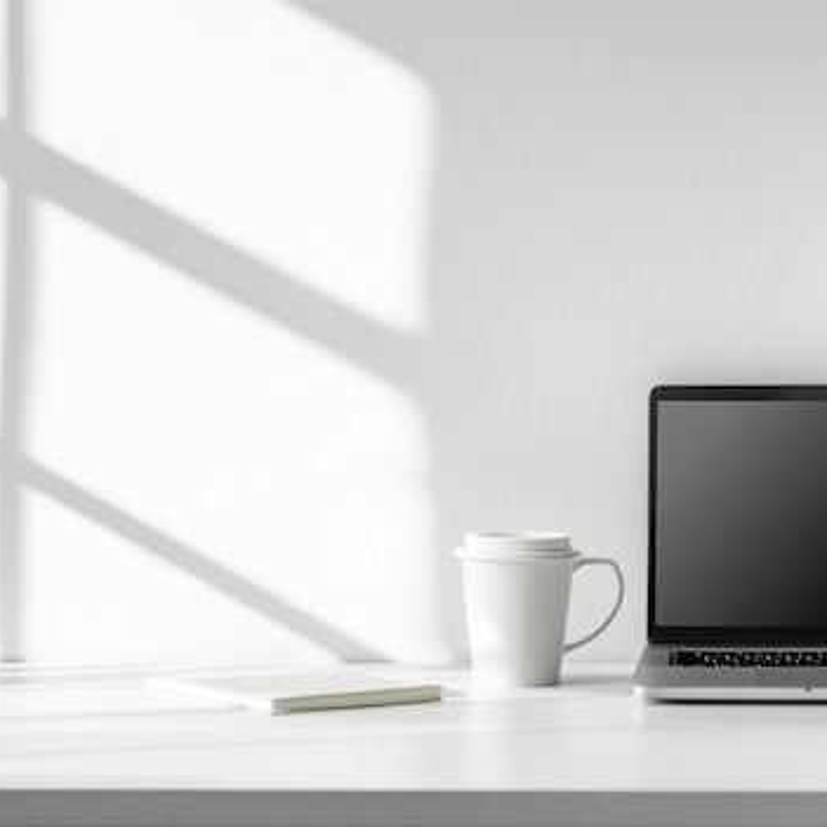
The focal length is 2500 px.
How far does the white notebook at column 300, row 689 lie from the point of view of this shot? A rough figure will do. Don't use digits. two hundred four centimetres
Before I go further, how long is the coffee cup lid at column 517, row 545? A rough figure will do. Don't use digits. ten centimetres
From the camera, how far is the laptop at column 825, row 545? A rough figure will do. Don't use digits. two hundred twenty-two centimetres
